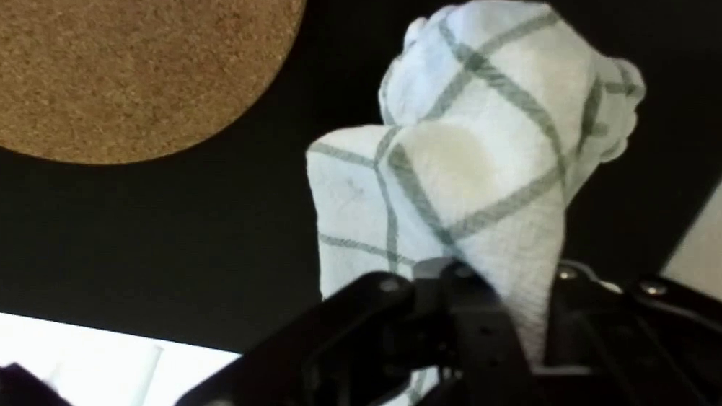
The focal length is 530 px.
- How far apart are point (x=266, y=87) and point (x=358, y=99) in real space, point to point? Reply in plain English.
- roughly 4.4 cm
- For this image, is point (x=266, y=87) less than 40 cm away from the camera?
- Yep
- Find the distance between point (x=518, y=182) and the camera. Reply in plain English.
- I'd say 13.1 cm.
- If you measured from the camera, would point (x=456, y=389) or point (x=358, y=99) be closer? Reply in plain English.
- It looks like point (x=456, y=389) is nearer.
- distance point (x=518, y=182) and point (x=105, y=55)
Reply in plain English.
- 18.9 cm
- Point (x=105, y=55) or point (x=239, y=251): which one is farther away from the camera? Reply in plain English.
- I think point (x=239, y=251).
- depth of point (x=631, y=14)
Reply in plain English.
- Roughly 24.7 cm.
